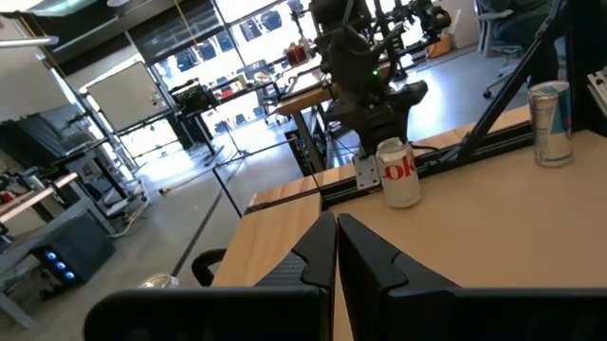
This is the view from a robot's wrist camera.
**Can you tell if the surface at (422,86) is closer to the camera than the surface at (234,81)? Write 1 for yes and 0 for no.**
1

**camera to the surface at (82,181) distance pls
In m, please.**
3.30

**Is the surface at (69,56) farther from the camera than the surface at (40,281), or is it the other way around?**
surface at (69,56)

